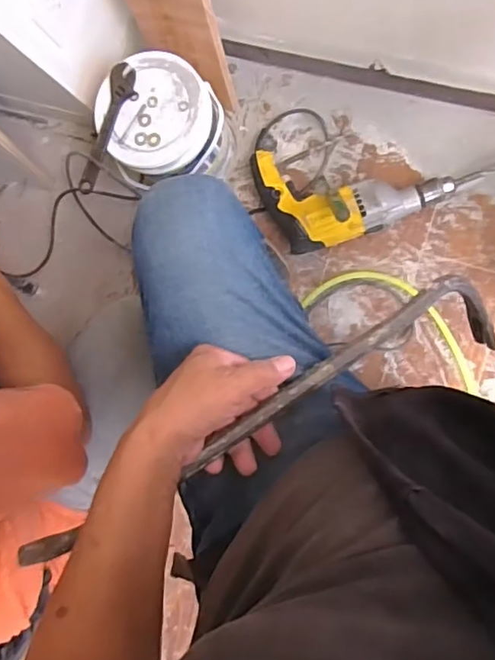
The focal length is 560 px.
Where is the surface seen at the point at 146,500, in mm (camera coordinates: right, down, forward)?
(-75, 126, 416)

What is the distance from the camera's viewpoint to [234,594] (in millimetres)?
348

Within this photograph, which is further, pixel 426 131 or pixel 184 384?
pixel 426 131

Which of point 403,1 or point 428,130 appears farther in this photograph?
point 428,130

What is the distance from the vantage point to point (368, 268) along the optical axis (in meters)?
0.949

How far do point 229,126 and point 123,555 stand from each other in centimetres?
78.9

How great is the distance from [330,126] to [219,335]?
61.4 cm

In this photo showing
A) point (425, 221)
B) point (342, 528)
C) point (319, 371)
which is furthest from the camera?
point (425, 221)

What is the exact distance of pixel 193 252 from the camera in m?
0.505

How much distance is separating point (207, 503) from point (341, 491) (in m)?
0.192

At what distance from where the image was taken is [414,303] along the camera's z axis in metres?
0.505

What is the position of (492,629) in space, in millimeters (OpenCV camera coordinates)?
(102, 125, 238)

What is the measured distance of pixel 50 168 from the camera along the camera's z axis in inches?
42.38

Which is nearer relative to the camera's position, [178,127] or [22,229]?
[178,127]

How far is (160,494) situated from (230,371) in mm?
106

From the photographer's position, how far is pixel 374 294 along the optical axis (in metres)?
0.964

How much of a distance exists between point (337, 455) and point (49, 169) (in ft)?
2.969

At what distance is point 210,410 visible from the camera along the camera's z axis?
0.427m

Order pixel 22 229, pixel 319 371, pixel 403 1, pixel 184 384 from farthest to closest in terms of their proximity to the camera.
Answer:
1. pixel 22 229
2. pixel 403 1
3. pixel 319 371
4. pixel 184 384

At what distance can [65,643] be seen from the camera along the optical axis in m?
0.370

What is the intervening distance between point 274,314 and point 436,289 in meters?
0.147

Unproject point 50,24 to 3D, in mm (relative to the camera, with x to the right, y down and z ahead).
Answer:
(-269, -418, 755)

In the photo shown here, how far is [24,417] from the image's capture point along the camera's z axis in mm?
507
